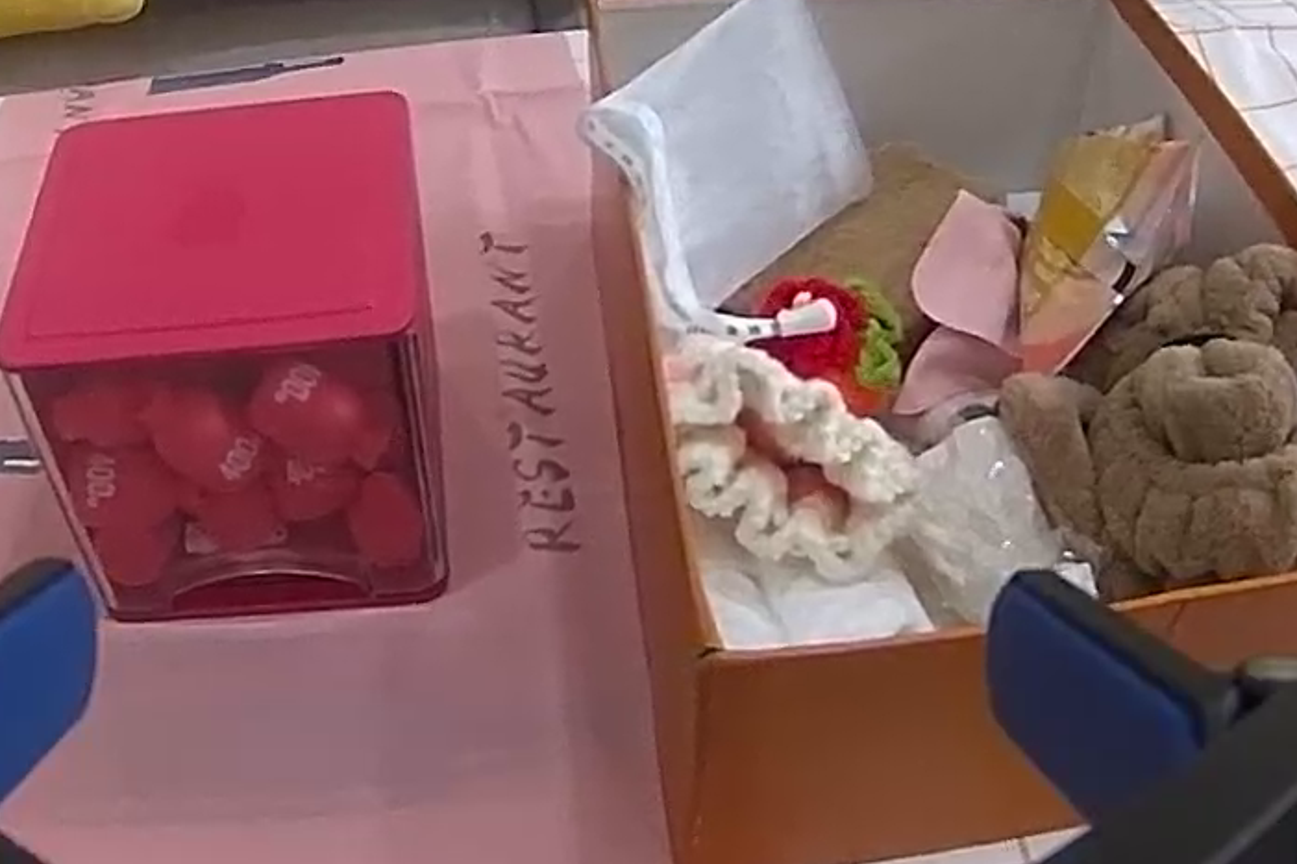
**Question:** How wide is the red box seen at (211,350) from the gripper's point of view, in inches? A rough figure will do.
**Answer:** Around 5 inches across.

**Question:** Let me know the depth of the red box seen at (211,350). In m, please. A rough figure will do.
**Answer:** 0.36 metres.

